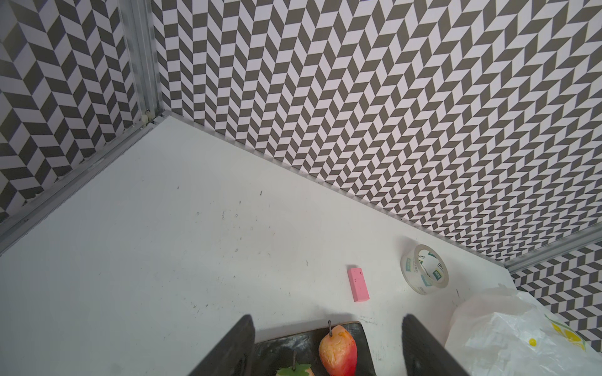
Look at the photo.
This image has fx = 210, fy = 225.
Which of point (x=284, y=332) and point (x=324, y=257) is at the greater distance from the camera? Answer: point (x=324, y=257)
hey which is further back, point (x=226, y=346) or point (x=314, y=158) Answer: Point (x=314, y=158) is more distant.
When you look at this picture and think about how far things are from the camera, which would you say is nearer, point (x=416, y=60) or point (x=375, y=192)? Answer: It looks like point (x=416, y=60) is nearer.
